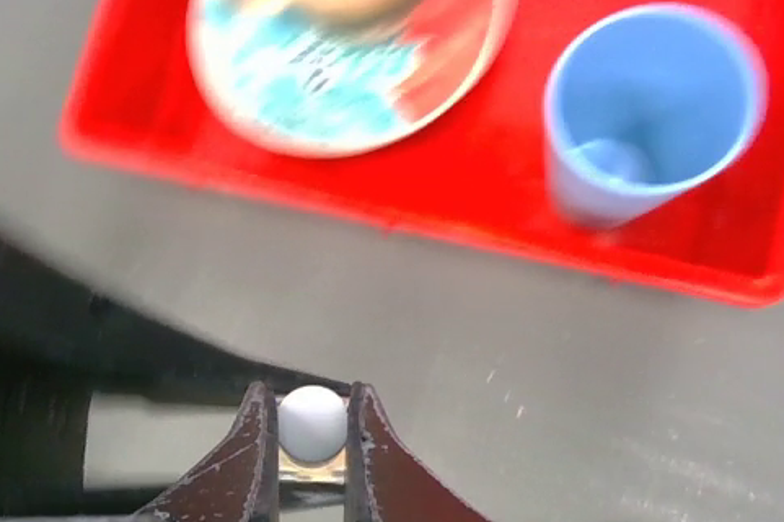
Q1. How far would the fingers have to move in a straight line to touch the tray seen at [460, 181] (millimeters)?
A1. approx. 312mm

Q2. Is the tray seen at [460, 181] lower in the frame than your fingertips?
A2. no

